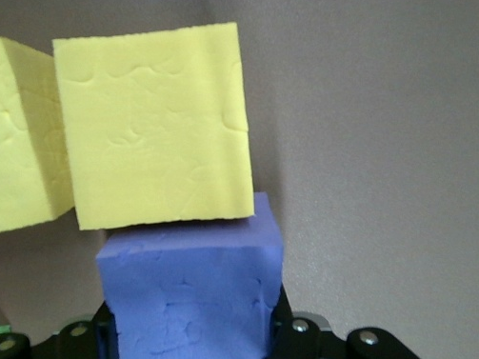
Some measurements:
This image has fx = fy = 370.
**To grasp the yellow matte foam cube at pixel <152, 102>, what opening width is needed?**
0.060 m

